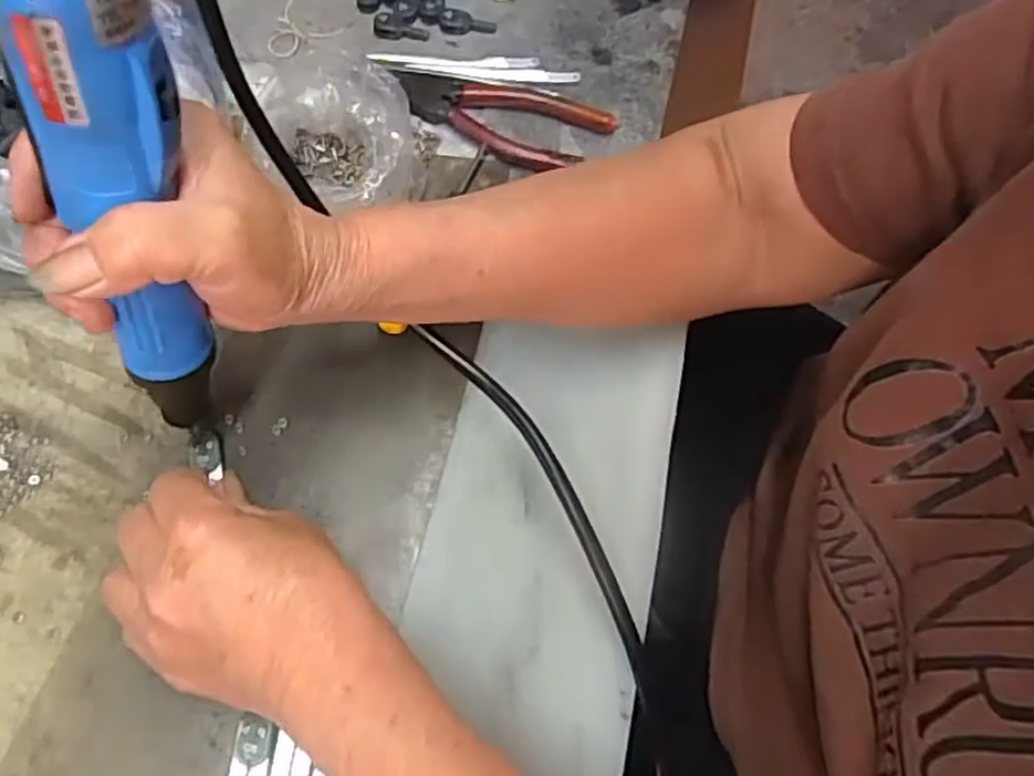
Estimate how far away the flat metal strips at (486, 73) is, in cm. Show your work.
Opposite edges: (368, 59), (581, 77)
Actual size across the view ≈ 12.8 cm
Size in pixels = √((581 - 368)² + (77 - 59)²) = 214 px
Focal length ≈ 780 px
Depth = focal length × actual size / size in pixels = 780 × 12.8 / 214 = 46.7 cm
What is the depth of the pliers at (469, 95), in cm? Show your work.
Opposite edges: (389, 68), (606, 135)
Actual size across the view ≈ 13.0 cm
Size in pixels = √((606 - 389)² + (135 - 68)²) = 227 px
Depth = focal length × actual size / size in pixels = 780 × 13.0 / 227 = 44.7 cm
